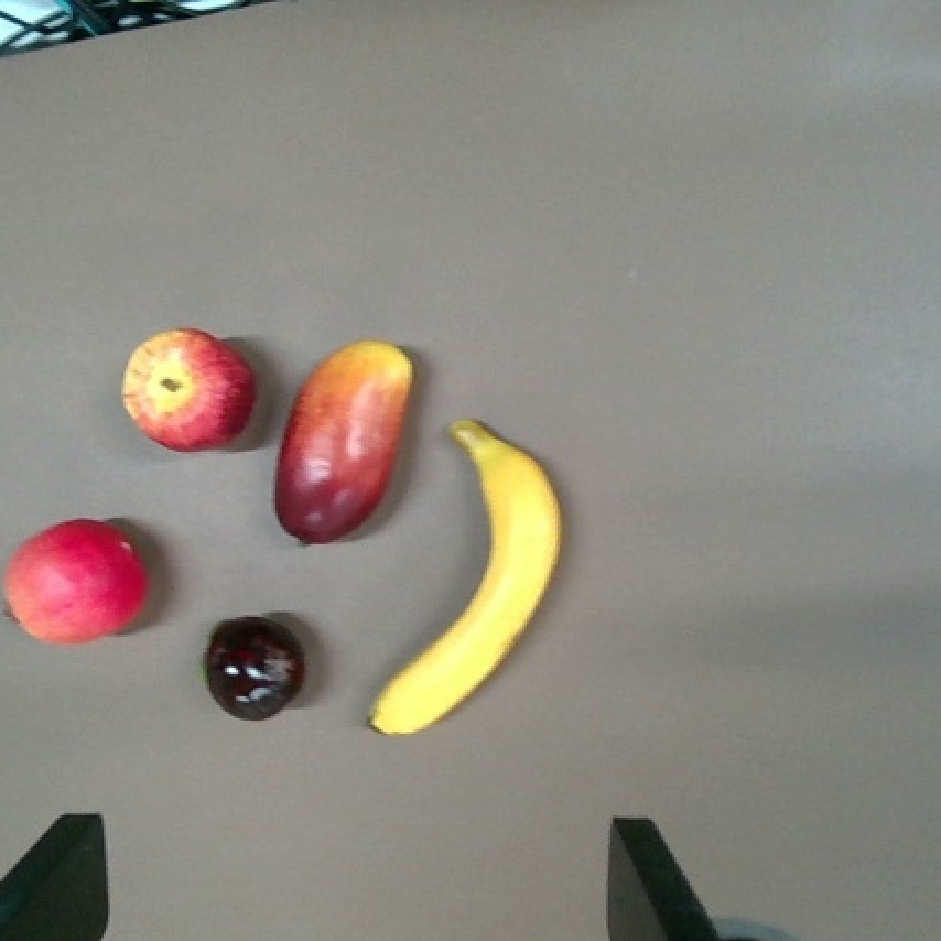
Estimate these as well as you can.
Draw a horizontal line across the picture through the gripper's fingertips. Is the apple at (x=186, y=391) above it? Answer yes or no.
Yes
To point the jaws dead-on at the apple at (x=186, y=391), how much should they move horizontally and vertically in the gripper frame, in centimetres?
left by 11.4, up by 11.6
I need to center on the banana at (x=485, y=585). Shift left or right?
right
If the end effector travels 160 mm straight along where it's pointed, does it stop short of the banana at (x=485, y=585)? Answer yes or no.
Yes
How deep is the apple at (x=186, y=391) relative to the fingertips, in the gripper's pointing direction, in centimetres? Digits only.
31.9
